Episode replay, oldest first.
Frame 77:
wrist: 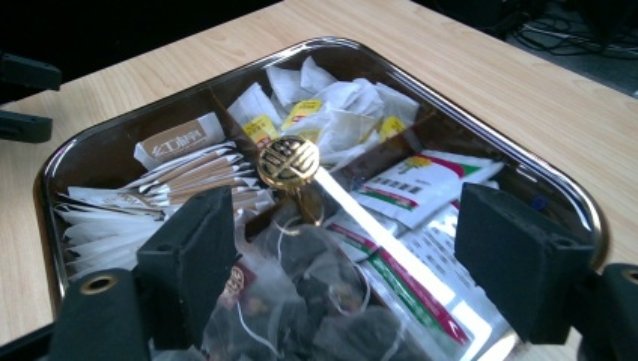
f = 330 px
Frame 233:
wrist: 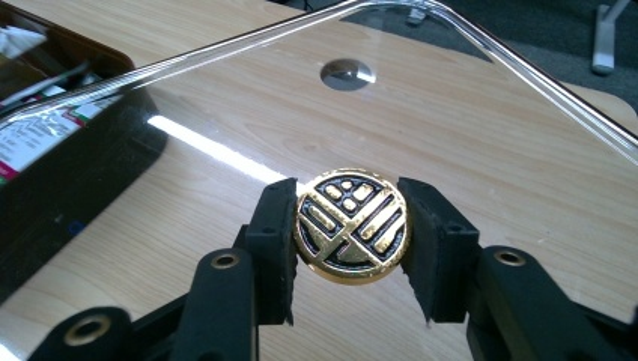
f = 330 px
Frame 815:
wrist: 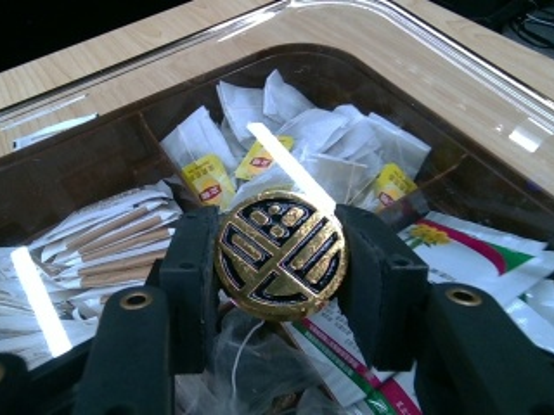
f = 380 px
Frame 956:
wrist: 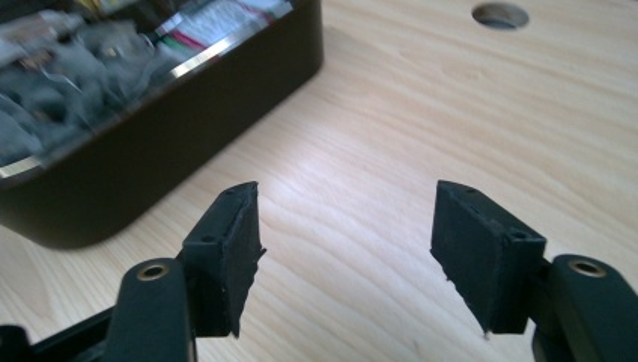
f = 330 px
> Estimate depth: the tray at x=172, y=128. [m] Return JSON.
{"answer_m": 0.184}
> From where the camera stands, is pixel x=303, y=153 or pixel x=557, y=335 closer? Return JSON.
{"answer": "pixel x=557, y=335"}
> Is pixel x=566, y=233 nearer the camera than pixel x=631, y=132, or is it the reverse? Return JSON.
{"answer": "pixel x=566, y=233"}
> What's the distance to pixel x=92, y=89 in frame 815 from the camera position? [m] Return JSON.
{"answer_m": 0.312}
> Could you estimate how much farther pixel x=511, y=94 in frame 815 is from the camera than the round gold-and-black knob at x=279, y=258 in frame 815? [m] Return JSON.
{"answer_m": 0.222}
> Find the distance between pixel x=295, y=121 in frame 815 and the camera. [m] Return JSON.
{"answer_m": 0.218}
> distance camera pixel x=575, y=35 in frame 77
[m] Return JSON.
{"answer_m": 1.533}
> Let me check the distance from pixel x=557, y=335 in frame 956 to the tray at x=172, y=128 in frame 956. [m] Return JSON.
{"answer_m": 0.187}
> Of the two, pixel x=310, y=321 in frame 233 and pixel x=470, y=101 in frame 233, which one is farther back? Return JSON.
{"answer": "pixel x=470, y=101 in frame 233"}
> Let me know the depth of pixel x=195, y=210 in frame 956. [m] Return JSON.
{"answer_m": 0.200}
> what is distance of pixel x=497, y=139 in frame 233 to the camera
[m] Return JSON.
{"answer_m": 0.272}
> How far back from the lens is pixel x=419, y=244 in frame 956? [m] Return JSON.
{"answer_m": 0.178}
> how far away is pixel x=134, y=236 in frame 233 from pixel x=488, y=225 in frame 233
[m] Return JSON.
{"answer_m": 0.246}
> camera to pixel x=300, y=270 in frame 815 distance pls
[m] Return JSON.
{"answer_m": 0.087}
